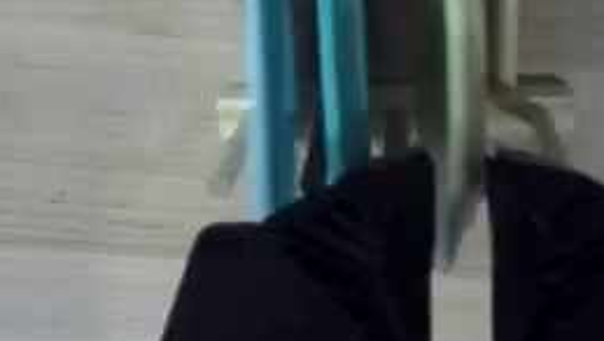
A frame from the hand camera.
- the spot at (243, 197) distance from lens (millimeters): 337
- farther of the spot at (602, 47) and the spot at (110, 164): spot at (110, 164)
- the spot at (19, 255) camera depth (millimeters): 360
- the spot at (101, 321) observed depth (millimeters): 369
